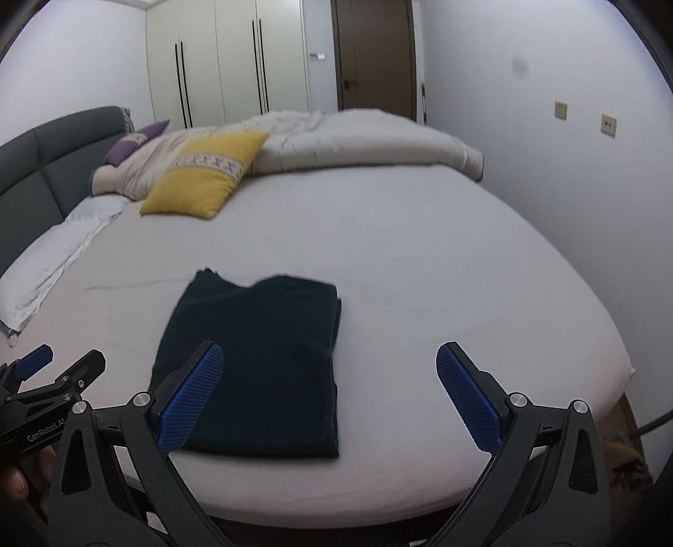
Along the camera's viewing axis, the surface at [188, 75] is 180.8 cm out.
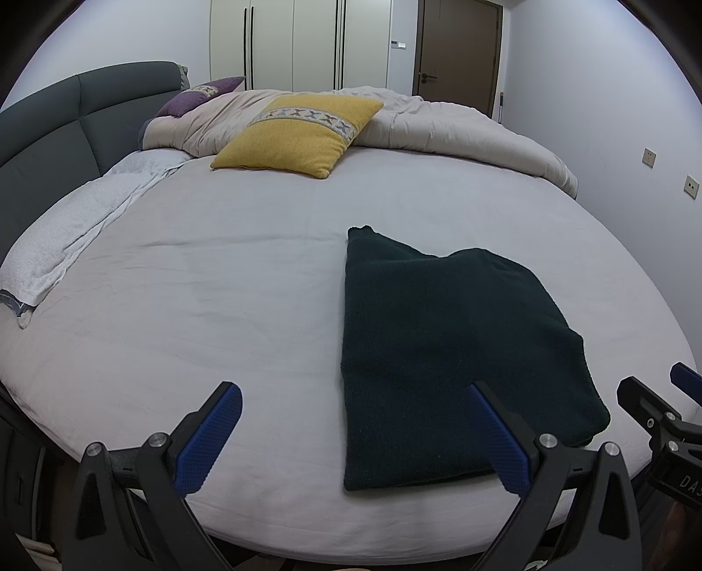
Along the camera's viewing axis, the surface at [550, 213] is 57.4 cm out.
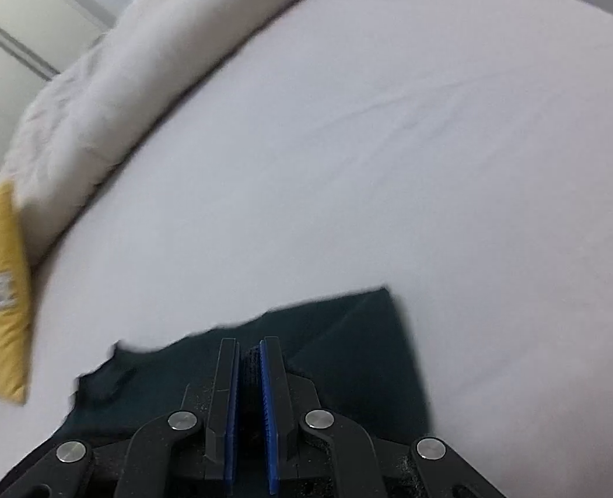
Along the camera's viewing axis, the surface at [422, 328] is 18.4 cm out.
